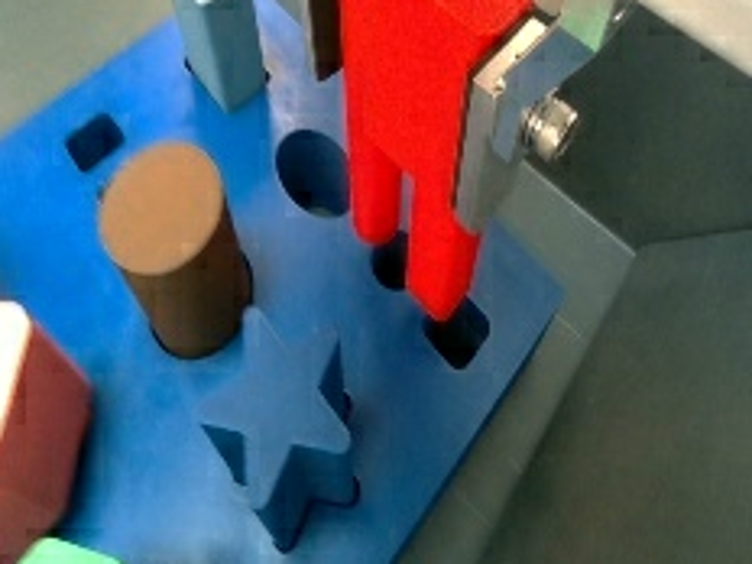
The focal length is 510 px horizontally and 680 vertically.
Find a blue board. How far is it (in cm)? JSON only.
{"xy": [153, 494], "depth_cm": 17.6}
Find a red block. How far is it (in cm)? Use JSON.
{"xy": [423, 1], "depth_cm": 11.3}
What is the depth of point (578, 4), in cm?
9.2
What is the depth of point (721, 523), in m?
0.16
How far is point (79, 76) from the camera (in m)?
0.33
